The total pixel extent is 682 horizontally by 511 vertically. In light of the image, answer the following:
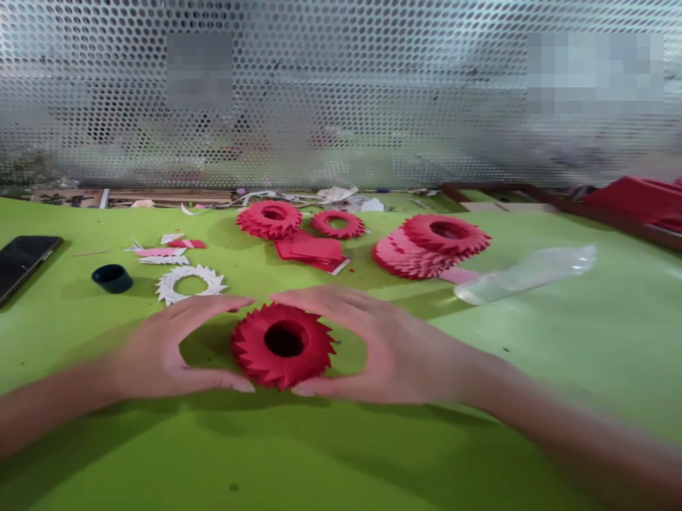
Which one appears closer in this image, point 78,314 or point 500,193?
point 78,314

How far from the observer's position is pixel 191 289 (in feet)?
0.850

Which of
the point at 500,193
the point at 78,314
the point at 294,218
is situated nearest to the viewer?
the point at 78,314

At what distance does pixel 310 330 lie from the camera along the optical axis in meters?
0.220

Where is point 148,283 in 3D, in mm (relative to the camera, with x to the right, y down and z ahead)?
(-250, 53, 237)

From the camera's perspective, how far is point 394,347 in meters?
0.191

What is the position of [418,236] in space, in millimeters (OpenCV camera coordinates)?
(88, -33, 361)

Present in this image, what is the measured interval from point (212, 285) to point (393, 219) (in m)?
0.384

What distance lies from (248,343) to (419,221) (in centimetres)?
30.5

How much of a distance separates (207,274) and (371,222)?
1.109 feet

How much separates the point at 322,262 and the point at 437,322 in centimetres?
16.7

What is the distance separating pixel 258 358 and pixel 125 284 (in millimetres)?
209

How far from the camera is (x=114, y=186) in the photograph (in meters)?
0.345

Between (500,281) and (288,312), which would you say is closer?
(288,312)

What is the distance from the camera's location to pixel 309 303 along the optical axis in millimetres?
181

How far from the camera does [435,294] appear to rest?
1.332 feet

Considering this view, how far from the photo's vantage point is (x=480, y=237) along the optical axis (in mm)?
387

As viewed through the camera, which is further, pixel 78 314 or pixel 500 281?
pixel 500 281

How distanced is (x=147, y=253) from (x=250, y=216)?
186 mm

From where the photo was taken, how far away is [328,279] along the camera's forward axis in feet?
1.178

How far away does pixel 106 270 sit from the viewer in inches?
7.62

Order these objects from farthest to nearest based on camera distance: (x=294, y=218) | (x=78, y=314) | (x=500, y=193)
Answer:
(x=500, y=193) > (x=294, y=218) > (x=78, y=314)

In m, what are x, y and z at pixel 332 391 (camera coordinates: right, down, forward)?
(-0.007, 0.131, 0.180)
